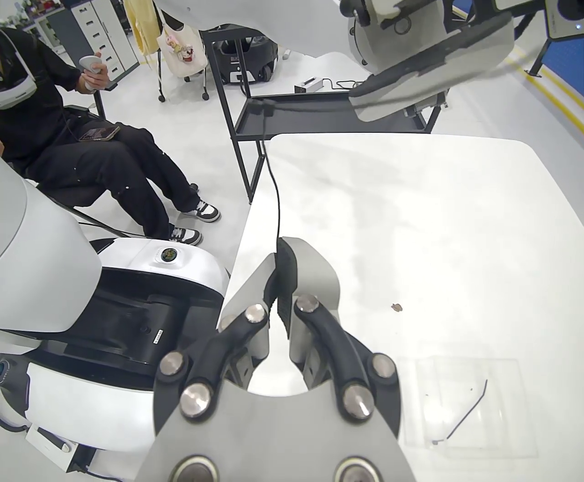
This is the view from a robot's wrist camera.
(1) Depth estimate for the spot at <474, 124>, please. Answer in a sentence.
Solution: The camera sees the spot at <474, 124> at a depth of 1.359 meters.
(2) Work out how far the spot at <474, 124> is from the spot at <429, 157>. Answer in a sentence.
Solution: A string stretched from the spot at <474, 124> to the spot at <429, 157> would measure 1.480 meters.
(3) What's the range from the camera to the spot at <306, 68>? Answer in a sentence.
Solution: The depth of the spot at <306, 68> is 1.883 meters.
